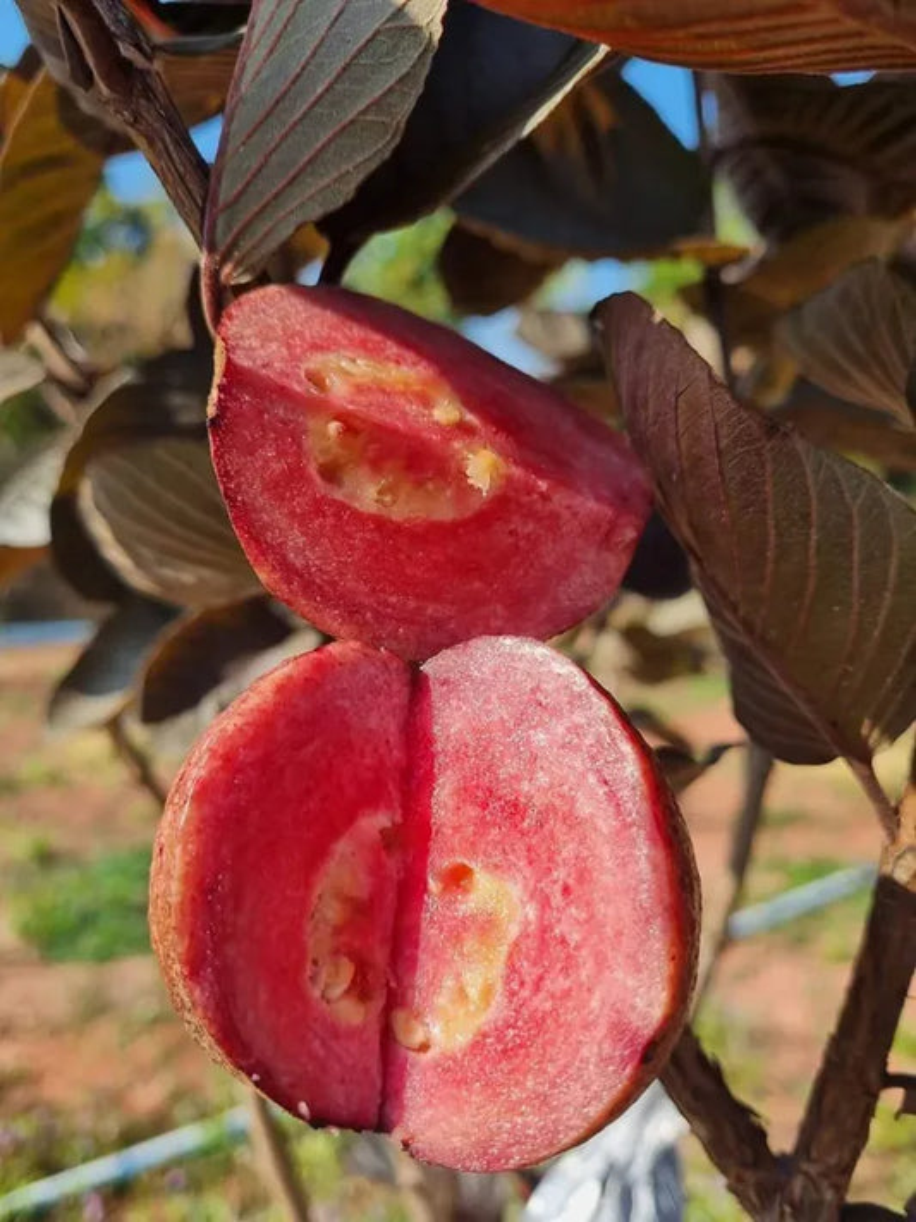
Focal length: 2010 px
> Width across the cut guava half near column 430, row 901, please. I need it in cm. Round it.
approximately 7 centimetres
> Is the leaf near column 150, row 495 or is the pale seed cavity near column 390, row 454 the farther one from the camera?
the leaf
> I need the length of the pale seed cavity near column 390, row 454. I need it in cm. Round it.
approximately 3 centimetres
> I'm wondering how far the pale seed cavity near column 390, row 454 is from the cut guava half near column 430, row 901. I need it in cm. Round it.
approximately 6 centimetres
